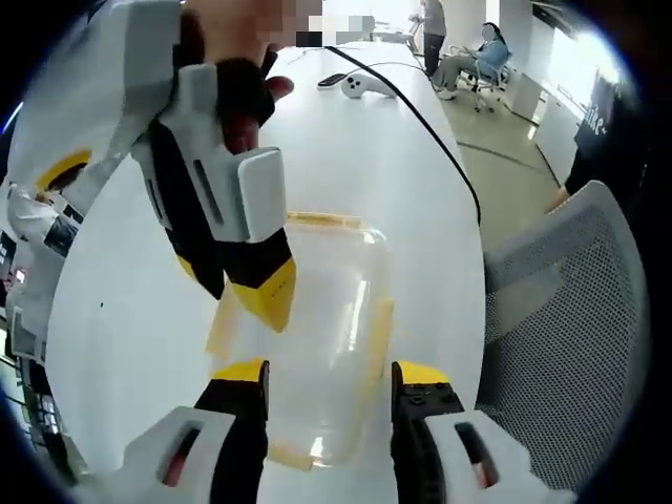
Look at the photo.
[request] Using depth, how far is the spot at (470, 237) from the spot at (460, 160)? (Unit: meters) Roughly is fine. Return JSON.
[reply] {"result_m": 0.16}
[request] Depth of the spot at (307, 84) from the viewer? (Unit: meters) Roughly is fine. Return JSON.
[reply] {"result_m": 0.50}
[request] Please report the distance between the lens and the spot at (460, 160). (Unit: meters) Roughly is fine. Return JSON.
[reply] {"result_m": 0.29}
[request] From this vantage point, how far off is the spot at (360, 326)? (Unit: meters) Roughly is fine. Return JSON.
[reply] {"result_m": 0.20}
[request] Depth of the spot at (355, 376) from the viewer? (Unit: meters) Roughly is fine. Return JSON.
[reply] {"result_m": 0.18}
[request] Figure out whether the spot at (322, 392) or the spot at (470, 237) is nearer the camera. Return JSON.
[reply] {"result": "spot at (322, 392)"}
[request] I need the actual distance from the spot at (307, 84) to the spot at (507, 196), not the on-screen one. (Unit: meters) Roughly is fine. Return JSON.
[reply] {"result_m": 1.60}
